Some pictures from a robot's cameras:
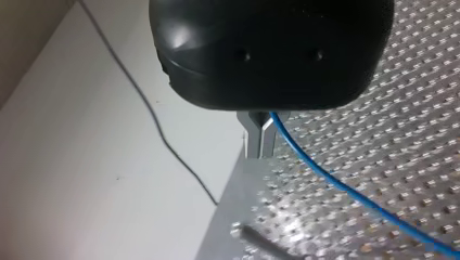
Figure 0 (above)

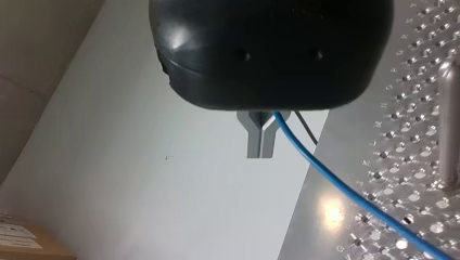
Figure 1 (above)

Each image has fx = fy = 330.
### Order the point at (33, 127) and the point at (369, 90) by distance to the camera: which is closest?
the point at (369, 90)

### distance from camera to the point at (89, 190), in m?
~1.53 metres

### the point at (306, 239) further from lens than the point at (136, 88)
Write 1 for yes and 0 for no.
0

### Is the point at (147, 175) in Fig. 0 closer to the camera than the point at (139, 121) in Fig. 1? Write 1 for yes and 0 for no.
1

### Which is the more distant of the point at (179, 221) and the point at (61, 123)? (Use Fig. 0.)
the point at (61, 123)

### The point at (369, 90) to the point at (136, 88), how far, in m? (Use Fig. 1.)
~1.53 metres

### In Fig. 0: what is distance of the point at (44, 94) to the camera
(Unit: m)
~1.93 metres

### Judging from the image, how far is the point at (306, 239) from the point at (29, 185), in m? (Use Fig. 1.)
~1.90 metres

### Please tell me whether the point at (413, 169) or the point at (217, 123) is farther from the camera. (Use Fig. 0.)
the point at (217, 123)

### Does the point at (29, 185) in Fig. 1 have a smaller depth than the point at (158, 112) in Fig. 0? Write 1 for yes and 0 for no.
0

